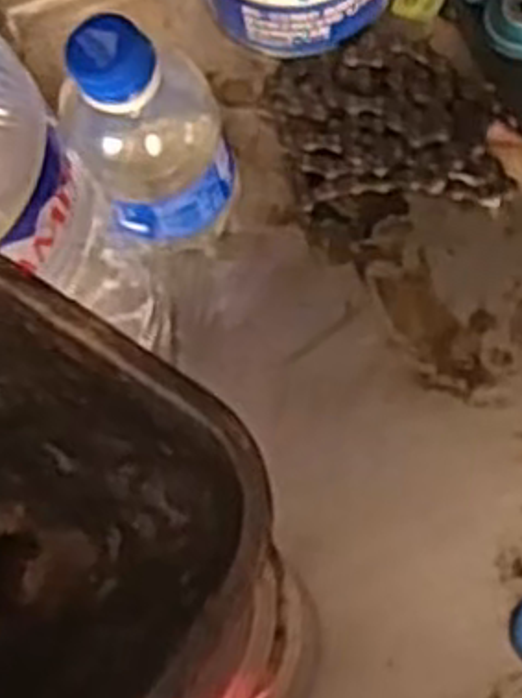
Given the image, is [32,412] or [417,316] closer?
[32,412]

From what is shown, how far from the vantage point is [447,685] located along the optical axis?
55.2 cm

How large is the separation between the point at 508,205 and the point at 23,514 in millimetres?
375

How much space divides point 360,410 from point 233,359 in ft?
0.213

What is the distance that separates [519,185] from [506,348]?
0.254 ft

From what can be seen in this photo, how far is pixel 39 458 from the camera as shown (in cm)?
26.5

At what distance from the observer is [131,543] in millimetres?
257

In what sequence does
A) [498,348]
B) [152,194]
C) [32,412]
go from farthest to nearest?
[498,348] → [152,194] → [32,412]

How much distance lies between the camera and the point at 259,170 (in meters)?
0.614

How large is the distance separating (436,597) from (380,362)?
10.6cm

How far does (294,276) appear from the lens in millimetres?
603

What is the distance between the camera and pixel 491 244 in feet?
1.945

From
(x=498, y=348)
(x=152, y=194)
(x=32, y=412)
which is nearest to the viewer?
(x=32, y=412)

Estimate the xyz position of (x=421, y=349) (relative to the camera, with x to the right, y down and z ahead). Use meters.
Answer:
(0.074, 0.001, 0.582)

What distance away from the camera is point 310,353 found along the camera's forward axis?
1.938ft

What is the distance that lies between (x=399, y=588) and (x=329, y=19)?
26.0cm

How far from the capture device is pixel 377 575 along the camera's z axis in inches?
22.48

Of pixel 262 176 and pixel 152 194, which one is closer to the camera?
pixel 152 194

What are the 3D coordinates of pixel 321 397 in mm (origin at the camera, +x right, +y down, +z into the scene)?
(28, 22, 589)

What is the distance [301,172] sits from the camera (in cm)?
60.2

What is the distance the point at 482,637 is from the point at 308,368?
0.141 metres

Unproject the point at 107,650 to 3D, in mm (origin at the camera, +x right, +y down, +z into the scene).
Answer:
(-29, 57, 254)
